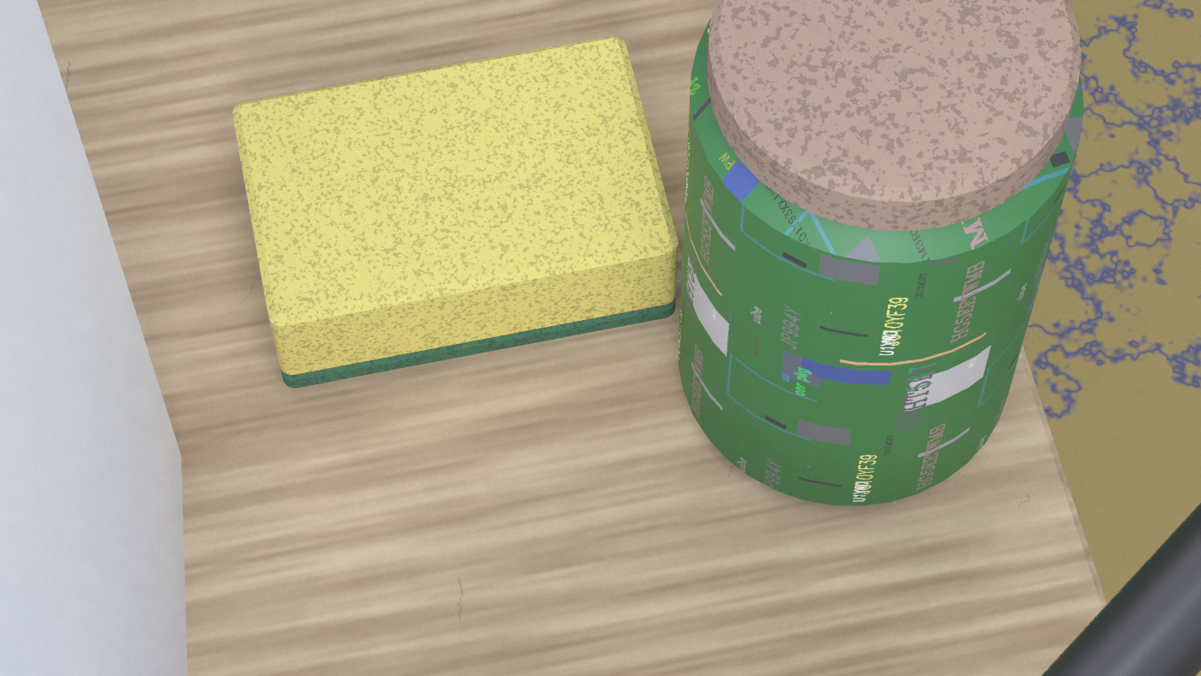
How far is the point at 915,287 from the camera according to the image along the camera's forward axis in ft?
1.806

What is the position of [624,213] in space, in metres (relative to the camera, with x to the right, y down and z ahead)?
(0.006, -0.030, 0.647)

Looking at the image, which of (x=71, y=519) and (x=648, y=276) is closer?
(x=71, y=519)

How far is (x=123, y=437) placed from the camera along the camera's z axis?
55.4cm

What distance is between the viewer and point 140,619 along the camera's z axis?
21.86 inches

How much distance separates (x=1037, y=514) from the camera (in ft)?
2.124

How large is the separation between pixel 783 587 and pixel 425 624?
0.085 meters

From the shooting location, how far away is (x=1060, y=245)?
1.547 metres

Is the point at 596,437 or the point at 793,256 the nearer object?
the point at 793,256

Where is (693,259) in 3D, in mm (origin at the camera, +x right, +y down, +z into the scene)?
(21, -17, 597)

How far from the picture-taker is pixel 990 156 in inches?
20.84

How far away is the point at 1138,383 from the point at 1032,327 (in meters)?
0.067

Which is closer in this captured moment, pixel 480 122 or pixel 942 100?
pixel 942 100

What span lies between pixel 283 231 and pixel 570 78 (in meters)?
0.081

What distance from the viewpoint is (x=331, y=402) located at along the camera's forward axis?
662 mm

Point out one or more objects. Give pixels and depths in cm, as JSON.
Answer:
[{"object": "sponge", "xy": [456, 211], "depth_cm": 64.8}]

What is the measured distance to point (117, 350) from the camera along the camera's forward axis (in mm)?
557

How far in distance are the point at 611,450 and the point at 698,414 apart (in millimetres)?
24
